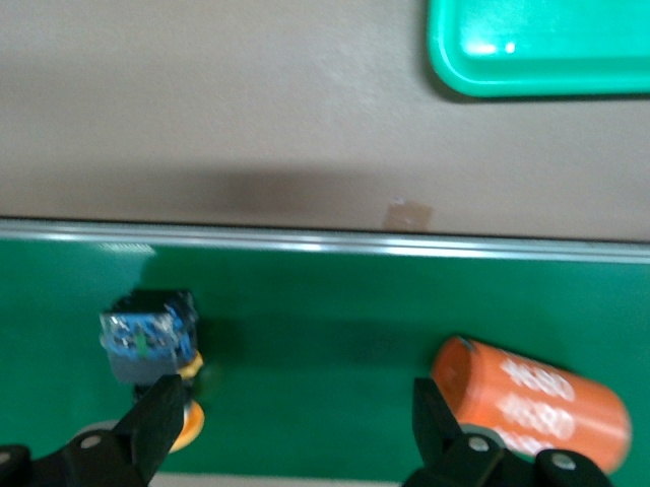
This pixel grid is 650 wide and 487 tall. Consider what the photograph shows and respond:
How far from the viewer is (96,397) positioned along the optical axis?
0.800 ft

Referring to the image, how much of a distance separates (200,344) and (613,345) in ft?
0.75

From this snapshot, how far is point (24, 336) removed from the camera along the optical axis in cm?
23.3

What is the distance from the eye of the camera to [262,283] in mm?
214

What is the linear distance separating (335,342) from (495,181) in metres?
0.14

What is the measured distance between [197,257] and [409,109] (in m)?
0.15

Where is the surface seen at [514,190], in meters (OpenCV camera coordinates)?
(0.121, -0.036, 0.254)

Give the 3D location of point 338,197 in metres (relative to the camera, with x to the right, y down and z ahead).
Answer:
(0.007, -0.031, 0.259)

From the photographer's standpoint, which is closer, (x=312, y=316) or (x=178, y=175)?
(x=312, y=316)

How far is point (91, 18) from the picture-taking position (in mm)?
231

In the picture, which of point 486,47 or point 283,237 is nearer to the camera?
point 283,237

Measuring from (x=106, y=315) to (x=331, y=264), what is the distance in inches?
4.63

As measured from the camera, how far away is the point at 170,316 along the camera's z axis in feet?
0.66

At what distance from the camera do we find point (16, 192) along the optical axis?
0.26 m

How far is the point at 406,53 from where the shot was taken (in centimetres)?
23.1

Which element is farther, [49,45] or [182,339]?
[49,45]

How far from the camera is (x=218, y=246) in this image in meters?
0.20

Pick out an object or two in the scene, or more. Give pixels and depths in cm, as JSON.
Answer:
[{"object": "orange cylinder", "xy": [529, 405], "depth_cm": 20.3}]
